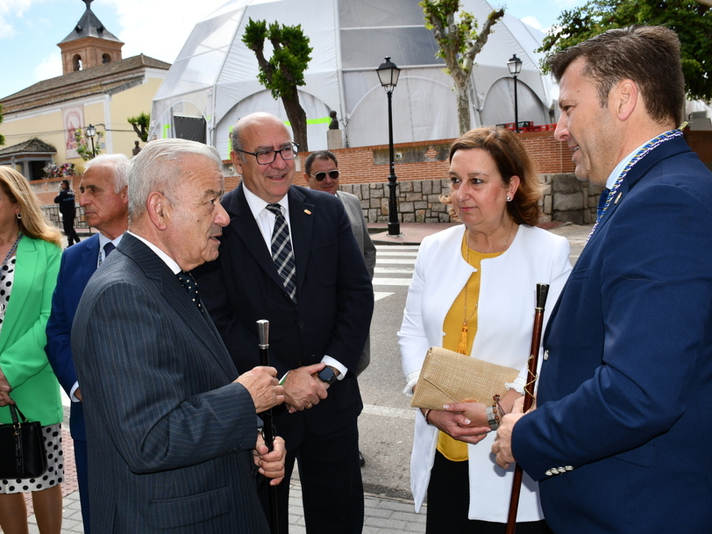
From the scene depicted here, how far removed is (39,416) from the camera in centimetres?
339

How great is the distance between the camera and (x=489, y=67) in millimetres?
31997

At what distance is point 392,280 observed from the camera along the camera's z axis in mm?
11287

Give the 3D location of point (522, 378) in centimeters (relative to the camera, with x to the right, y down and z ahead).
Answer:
(61, 41, 249)

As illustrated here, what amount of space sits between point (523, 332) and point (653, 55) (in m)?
1.26

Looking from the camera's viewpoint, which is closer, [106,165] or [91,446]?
[91,446]

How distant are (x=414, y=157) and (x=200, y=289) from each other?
1925cm

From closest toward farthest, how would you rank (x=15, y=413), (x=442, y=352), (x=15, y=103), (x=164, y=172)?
(x=164, y=172), (x=442, y=352), (x=15, y=413), (x=15, y=103)

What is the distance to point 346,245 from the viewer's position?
3229 mm

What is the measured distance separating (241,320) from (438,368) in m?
1.02

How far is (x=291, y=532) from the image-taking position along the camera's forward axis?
3.66 m

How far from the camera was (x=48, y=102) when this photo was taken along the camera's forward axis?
5271 centimetres

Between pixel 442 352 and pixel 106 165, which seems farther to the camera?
pixel 106 165

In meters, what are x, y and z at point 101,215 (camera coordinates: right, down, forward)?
(-1.29, -0.26, 3.32)

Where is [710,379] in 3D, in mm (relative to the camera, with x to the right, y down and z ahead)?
(847, 268, 1625)

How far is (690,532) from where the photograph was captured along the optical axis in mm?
1654

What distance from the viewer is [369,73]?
30706 mm

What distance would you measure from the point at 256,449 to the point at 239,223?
1.24m

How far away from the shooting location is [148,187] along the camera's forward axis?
2.02 meters

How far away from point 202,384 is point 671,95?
1.50 metres

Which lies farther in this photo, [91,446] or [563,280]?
[563,280]

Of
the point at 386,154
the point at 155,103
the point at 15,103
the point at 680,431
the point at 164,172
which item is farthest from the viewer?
the point at 15,103

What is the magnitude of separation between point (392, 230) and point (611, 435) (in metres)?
16.7
